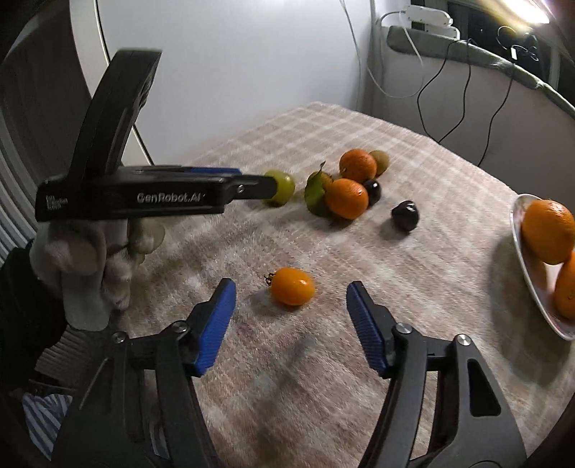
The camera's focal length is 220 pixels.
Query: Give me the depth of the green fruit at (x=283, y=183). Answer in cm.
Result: 20.5
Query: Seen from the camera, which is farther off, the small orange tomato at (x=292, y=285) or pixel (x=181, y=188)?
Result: small orange tomato at (x=292, y=285)
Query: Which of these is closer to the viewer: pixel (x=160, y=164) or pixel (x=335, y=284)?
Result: pixel (x=335, y=284)
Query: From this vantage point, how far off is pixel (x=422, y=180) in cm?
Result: 21.8
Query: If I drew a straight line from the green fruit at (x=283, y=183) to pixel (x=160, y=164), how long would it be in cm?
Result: 23.2
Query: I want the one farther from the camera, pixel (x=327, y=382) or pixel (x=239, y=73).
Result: pixel (x=239, y=73)
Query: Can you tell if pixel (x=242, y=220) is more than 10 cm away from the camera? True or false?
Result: True.
